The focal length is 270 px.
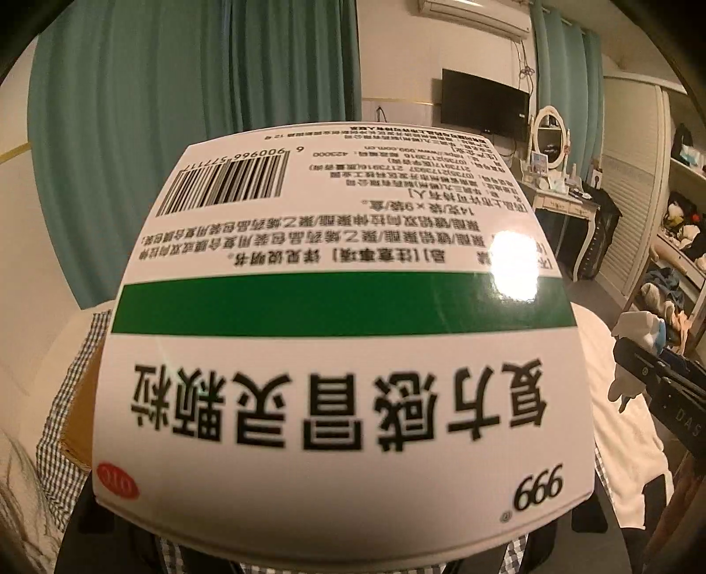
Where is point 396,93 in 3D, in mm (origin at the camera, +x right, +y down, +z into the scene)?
(357, -1369, 1369)

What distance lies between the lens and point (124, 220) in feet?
2.305

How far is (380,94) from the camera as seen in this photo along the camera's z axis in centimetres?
138.1

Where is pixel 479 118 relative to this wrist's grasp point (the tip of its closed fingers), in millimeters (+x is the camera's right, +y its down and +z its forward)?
(917, -1265, 1200)

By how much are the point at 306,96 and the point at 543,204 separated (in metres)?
1.712

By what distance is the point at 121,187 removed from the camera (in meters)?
0.657

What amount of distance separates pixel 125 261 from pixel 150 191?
323 millimetres

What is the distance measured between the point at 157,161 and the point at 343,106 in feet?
4.001

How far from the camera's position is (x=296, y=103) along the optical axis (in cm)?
144.1

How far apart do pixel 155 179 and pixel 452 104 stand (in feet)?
5.717

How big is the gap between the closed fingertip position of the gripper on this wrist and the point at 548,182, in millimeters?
1994

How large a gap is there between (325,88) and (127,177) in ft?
4.519

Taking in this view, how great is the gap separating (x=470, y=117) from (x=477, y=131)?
117 mm

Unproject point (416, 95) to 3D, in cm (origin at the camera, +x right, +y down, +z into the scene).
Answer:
(49.0, -136.6, 136.1)

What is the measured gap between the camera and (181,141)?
1003 mm

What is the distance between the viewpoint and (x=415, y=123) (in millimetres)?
1474

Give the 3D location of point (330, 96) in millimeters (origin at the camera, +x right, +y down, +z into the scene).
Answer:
(-79, -1377, 1438)

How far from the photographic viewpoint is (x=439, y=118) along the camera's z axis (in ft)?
4.685

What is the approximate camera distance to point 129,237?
743 mm

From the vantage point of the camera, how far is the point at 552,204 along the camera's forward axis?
1.282 m
